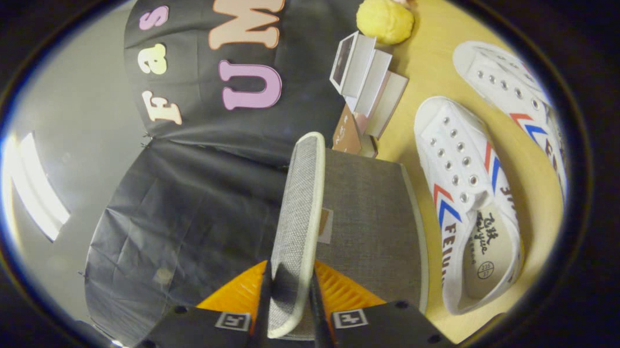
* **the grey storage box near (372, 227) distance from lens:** 18.8 cm.
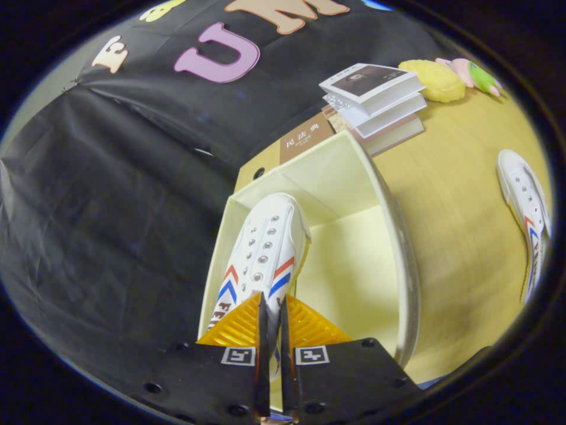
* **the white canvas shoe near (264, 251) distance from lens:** 15.2 cm.
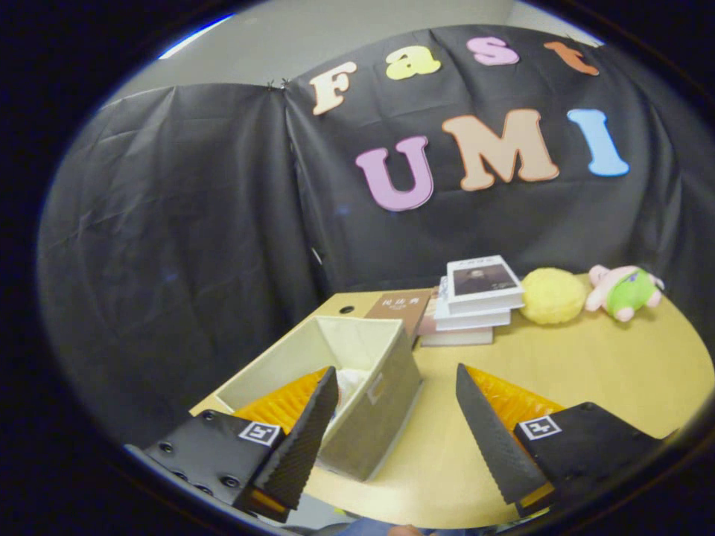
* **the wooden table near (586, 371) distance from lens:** 25.2 cm.
